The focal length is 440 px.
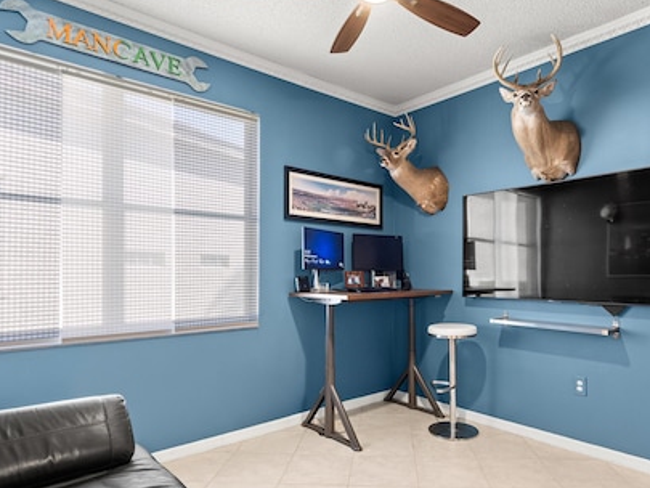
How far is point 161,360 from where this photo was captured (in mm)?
2887

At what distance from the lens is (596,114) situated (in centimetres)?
299

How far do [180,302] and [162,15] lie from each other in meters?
1.86

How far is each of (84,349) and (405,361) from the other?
2.79 metres

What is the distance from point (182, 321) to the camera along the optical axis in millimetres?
3016

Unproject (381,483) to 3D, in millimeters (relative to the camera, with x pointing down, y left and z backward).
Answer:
(1443, -339, -2481)

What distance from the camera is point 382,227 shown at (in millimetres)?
4268

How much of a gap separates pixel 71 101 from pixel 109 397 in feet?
5.84

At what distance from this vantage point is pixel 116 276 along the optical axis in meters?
2.78

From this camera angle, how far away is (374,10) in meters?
2.85

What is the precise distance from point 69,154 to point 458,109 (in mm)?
3000

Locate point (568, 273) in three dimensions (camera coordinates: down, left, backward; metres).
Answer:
(0.22, -1.71, -2.96)

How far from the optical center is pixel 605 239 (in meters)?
2.80

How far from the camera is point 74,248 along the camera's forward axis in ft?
8.65

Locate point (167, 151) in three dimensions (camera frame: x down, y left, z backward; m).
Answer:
(-0.60, 1.05, -3.03)

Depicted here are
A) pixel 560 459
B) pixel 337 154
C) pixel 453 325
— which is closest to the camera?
pixel 560 459

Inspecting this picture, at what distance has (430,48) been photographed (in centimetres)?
329

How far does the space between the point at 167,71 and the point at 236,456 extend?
265 centimetres

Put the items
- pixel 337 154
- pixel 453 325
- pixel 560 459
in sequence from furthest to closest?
pixel 337 154 → pixel 453 325 → pixel 560 459

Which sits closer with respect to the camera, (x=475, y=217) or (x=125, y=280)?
(x=125, y=280)

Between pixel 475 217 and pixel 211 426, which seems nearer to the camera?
pixel 211 426

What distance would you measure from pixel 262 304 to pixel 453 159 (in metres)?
2.09
